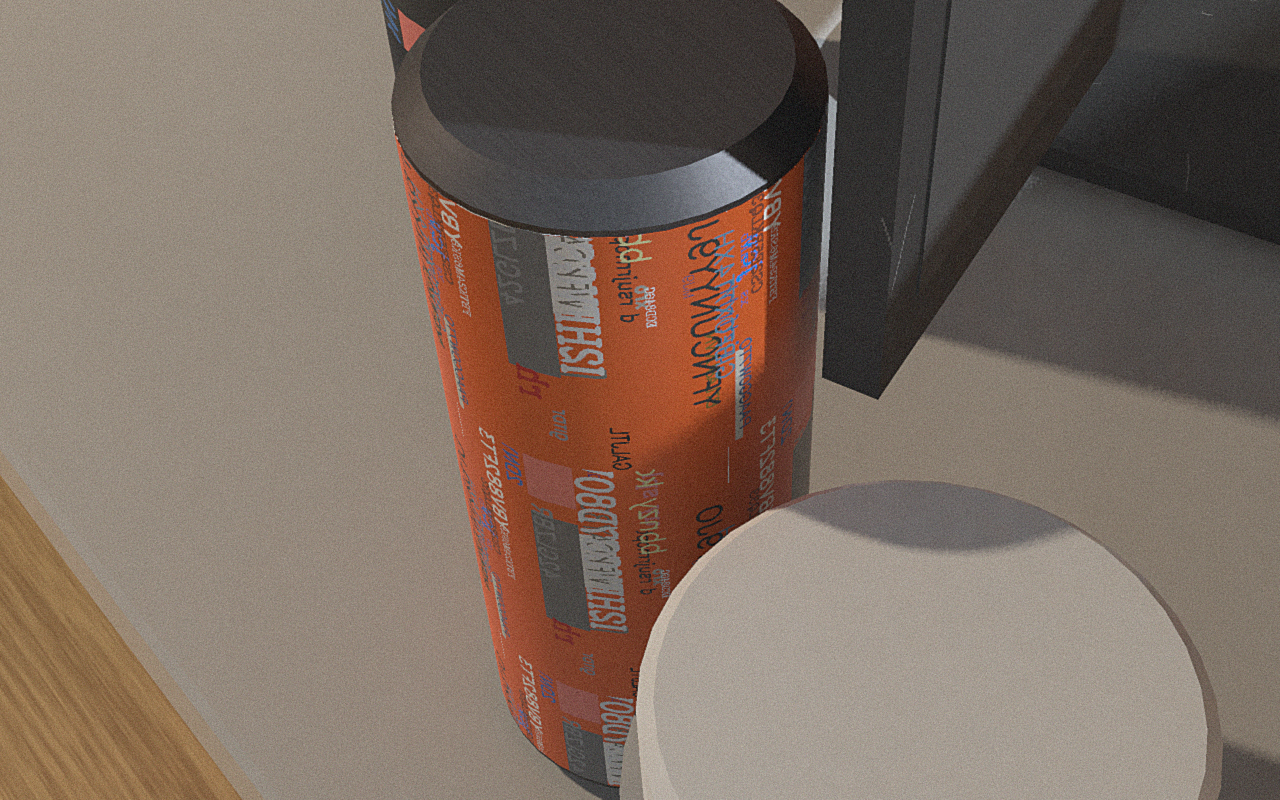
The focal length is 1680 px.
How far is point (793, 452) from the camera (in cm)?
23.5
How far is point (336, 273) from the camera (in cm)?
37.3
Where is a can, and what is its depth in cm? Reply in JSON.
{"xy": [613, 313], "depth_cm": 19.6}
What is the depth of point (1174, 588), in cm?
30.8
